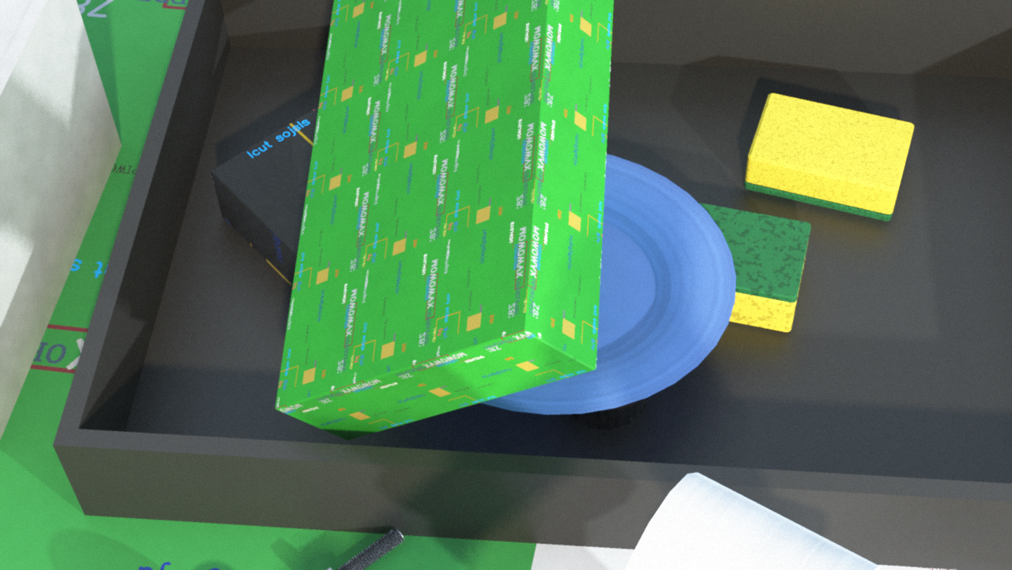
<question>Can you estimate how far the bolt at (374, 551) is from the sponge at (828, 156)?</question>
<answer>0.393 metres.</answer>
<question>dist the spot at pixel (441, 396) to the spot at pixel (758, 68)?</question>
<answer>0.425 metres.</answer>
<question>Find the depth of the sponge at (828, 156).</question>
<answer>1.043 metres.</answer>
<question>Please report the distance between the lens and the spot at pixel (744, 82).</question>
<answer>1.131 metres.</answer>
